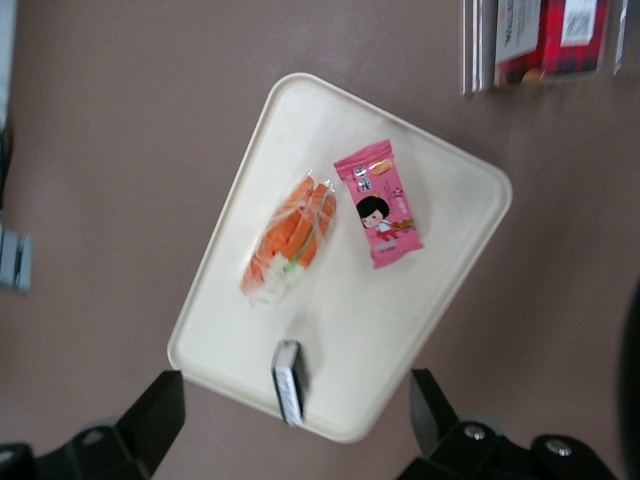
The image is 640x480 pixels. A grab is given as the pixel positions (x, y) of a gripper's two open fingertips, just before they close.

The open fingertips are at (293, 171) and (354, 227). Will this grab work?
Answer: No

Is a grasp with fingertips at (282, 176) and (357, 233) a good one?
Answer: No

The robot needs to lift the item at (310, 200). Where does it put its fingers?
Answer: [[253, 233], [316, 269]]

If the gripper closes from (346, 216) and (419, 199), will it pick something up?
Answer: Yes

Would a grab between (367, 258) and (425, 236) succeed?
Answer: No

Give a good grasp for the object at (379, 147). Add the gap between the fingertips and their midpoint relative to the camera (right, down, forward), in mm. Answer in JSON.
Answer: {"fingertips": [[349, 215], [413, 191]], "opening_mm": 69, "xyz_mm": [58, -38, 397]}

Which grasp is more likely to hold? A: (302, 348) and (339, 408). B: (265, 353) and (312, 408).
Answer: B

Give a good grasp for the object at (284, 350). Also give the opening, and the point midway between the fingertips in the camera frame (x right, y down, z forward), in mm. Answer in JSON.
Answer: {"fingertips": [[267, 379], [314, 378]], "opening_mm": 55, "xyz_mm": [-38, 158, 440]}

